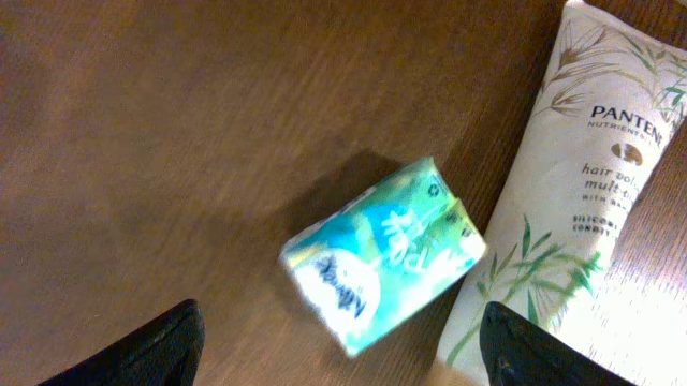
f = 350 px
What's the left-right and up-down distance between where the gripper is pointing and the white Pantene tube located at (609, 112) in centimeters?
right: 11.7, up: 4.0
The gripper tips — how far from the teal packet in centimeters? Just the number.
4.8
What is the depth value of the white Pantene tube in centimeters? Just the number.
15.0
